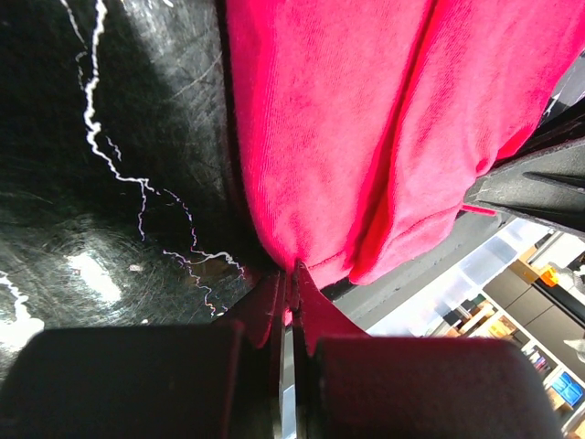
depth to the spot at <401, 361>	3.2cm.
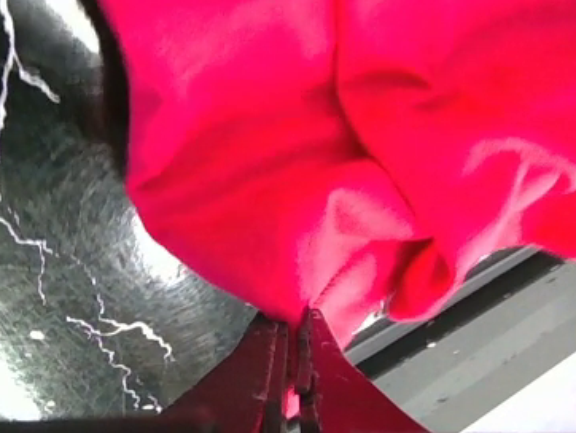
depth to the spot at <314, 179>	14.6cm.
